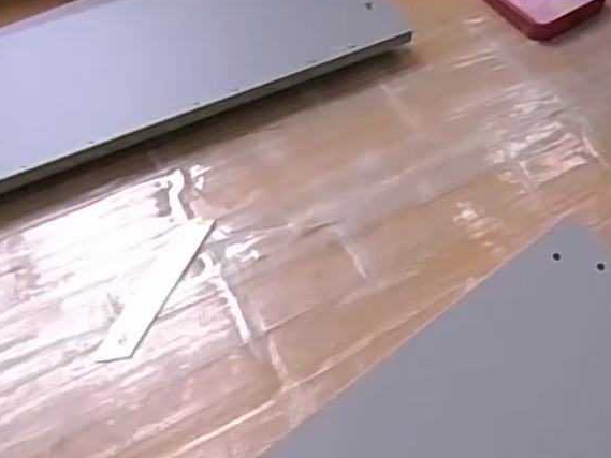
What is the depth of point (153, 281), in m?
0.452
